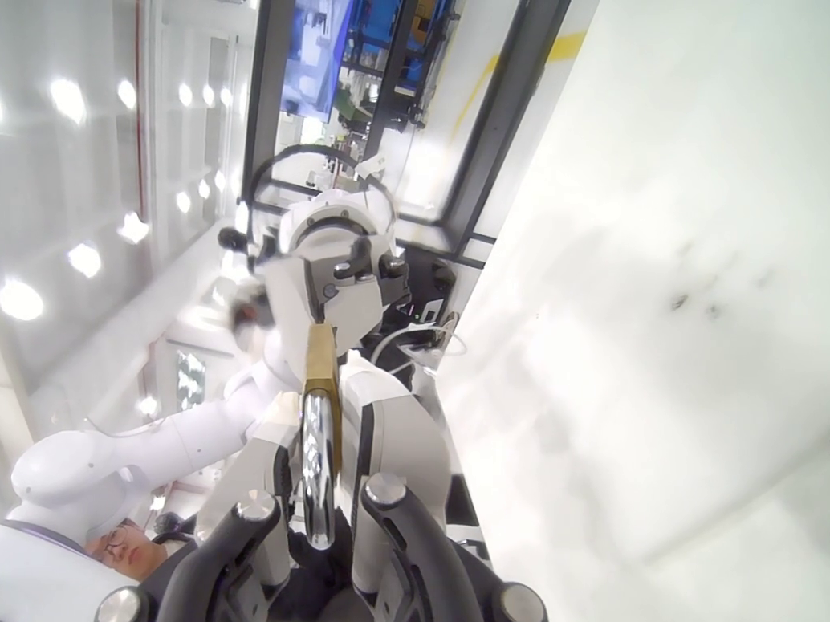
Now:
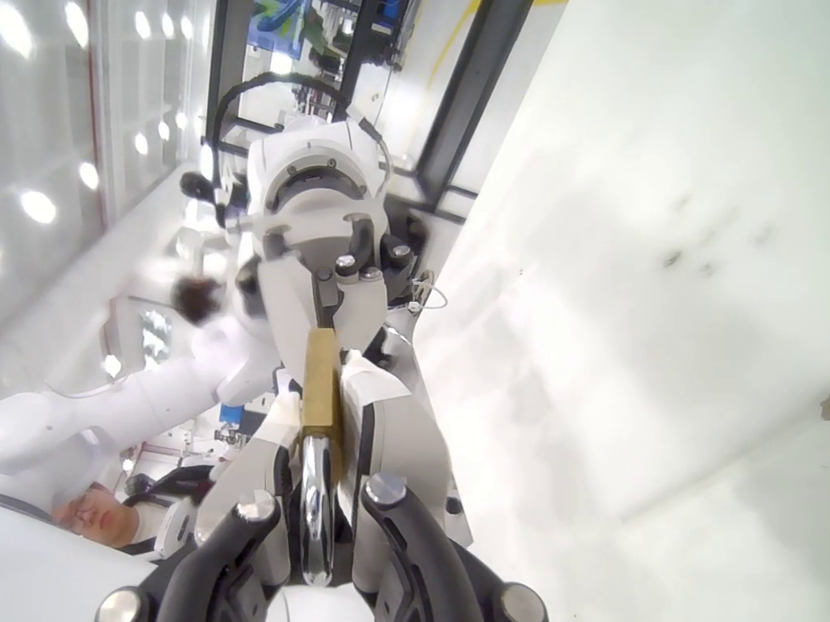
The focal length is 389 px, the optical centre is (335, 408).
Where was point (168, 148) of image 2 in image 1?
[207, 206]
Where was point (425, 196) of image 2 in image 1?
[450, 244]
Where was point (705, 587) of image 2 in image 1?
out of view
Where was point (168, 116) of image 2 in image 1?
[208, 177]
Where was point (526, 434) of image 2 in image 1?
[548, 473]
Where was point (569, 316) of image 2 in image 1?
[584, 356]
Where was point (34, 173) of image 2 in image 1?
[85, 228]
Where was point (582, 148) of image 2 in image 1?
[590, 198]
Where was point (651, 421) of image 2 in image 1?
[668, 459]
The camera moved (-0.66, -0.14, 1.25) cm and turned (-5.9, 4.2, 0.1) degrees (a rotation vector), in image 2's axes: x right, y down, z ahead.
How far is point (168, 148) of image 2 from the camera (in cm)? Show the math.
Match in image 1: (207, 206)
Lens distortion: too large to triangulate
Depth ≈ 534.2 cm
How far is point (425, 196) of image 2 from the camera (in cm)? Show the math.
Match in image 1: (450, 244)
Lens distortion: small
With the camera's turn undone = (450, 244) rotated by (5.9, -4.2, -0.1) degrees = (424, 198)
Parallax in y = 198 - 196 = 2 px, too small to triangulate
Depth ≈ 119.0 cm
